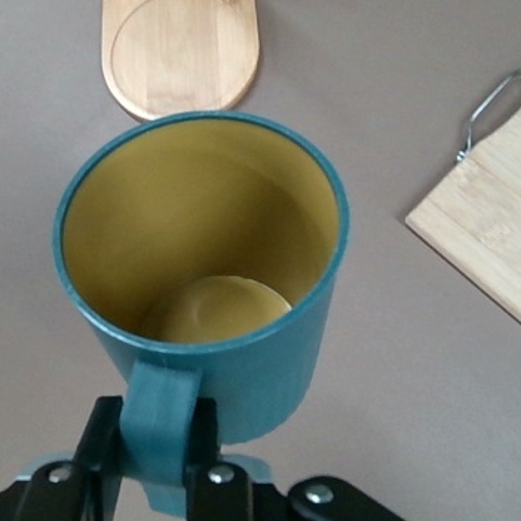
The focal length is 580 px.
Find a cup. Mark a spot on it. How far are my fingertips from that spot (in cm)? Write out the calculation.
Where the fingertips would meet: pixel (154, 453), depth ~ 16.4 cm
Cup: pixel (201, 229), depth ~ 22.3 cm
Ahead = object depth - fingertip depth = 22.3 - 16.4 = 5.9 cm
Right of the fingertips ~ 1.5 cm
Down from the fingertips ~ -6.5 cm
Total distance = sqrt(ahead**2 + right**2 + down**2) = sqrt(5.9**2 + 1.5**2 + (-6.5)**2) = 8.9 cm
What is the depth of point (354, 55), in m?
0.477
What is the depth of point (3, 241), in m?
0.492
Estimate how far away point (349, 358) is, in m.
0.425
